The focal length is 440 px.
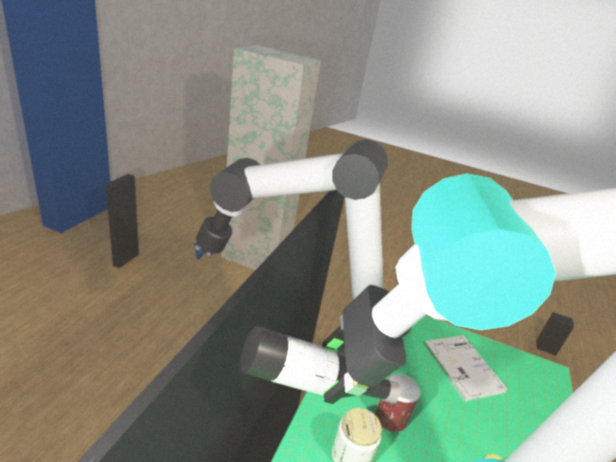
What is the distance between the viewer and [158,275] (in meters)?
2.62

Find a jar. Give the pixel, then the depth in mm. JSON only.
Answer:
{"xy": [357, 437], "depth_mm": 823}

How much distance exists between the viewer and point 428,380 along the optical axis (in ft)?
3.64

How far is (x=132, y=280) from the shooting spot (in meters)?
2.55

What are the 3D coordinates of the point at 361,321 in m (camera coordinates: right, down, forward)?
(0.064, 0.109, 0.528)

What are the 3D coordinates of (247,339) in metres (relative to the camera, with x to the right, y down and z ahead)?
(-0.080, 0.144, 0.584)

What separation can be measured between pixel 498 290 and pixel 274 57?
2.04 m

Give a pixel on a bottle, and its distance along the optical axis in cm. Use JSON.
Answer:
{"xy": [302, 365], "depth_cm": 55.6}

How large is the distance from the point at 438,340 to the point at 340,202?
18.56 inches

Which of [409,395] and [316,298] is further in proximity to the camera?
[316,298]

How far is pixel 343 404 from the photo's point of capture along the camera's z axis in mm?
1009

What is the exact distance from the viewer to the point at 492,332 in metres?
2.64

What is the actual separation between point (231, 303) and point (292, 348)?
0.20 m

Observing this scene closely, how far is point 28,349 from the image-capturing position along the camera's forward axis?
2.03 m

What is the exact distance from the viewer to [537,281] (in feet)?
1.26

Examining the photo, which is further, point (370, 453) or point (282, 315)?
point (282, 315)

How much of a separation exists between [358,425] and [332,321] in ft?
5.47

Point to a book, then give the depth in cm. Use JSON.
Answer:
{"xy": [465, 368], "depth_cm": 114.9}

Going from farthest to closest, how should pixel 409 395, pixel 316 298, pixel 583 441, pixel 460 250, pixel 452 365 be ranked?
pixel 316 298
pixel 452 365
pixel 409 395
pixel 583 441
pixel 460 250

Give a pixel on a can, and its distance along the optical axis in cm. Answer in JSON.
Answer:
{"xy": [401, 409], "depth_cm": 92.4}

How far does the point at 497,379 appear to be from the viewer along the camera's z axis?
1132 millimetres
